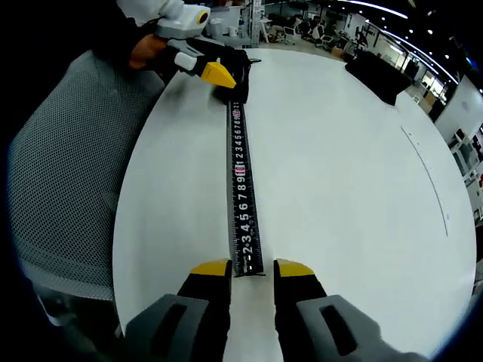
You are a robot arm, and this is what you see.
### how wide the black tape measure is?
That'd be about 0.024 metres.

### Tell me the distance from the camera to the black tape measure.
It's roughly 0.140 metres from the lens.

